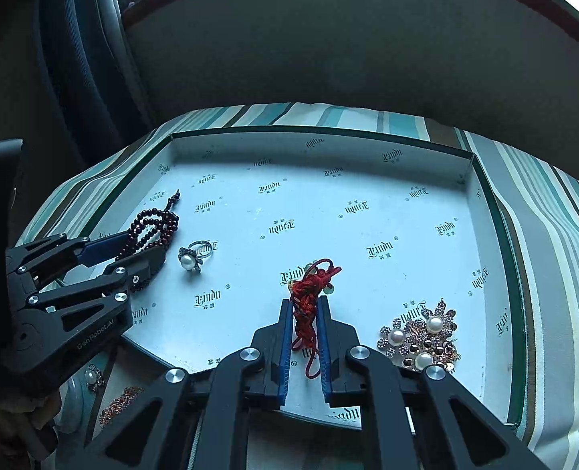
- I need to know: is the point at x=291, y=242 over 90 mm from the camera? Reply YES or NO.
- YES
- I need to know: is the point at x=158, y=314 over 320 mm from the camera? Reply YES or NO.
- NO
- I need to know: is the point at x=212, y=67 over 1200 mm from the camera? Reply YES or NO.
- NO
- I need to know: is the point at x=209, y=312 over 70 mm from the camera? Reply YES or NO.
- YES
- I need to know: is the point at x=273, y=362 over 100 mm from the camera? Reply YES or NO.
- NO
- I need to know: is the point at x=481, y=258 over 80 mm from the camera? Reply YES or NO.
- YES
